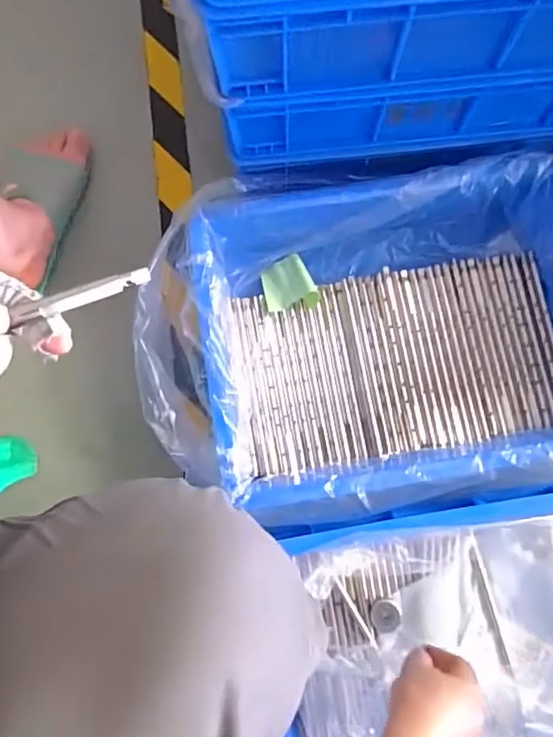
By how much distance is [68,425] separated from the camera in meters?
0.668

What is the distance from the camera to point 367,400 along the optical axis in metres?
0.602

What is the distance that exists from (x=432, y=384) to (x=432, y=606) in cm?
22.8

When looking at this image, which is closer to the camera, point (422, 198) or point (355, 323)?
point (422, 198)

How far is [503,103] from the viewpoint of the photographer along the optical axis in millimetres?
493

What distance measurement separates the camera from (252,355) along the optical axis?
617 millimetres

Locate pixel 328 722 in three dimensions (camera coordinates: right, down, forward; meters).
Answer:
(0.048, 0.320, 0.503)

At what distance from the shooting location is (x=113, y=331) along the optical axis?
652 mm

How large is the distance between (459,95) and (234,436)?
387 millimetres

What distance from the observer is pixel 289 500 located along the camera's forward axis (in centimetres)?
51.4

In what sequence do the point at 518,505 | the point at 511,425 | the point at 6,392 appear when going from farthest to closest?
the point at 6,392 → the point at 511,425 → the point at 518,505

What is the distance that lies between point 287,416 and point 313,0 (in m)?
0.399

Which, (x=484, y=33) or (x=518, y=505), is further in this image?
(x=518, y=505)

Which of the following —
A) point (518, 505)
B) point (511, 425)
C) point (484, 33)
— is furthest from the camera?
point (511, 425)

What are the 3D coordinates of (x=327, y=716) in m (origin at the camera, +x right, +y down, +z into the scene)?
(0.047, 0.316, 0.505)

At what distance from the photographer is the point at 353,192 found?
21.29 inches

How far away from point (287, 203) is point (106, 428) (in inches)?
14.02

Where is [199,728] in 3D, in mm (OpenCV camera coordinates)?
(-31, 144, 225)

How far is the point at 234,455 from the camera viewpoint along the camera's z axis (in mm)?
524

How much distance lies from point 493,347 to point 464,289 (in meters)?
0.074

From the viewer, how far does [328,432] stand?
0.600 metres

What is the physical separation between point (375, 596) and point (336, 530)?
9.9cm
